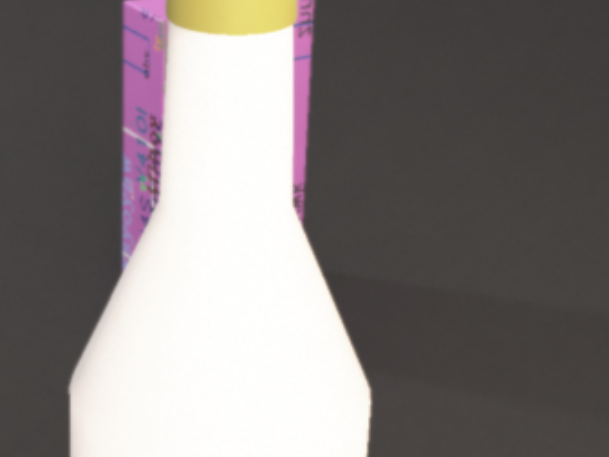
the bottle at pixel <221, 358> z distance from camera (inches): 14.3
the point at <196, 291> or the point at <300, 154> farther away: point at <300, 154>
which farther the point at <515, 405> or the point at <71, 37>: point at <71, 37>
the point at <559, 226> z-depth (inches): 37.7
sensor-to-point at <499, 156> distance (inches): 41.6
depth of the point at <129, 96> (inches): 31.2
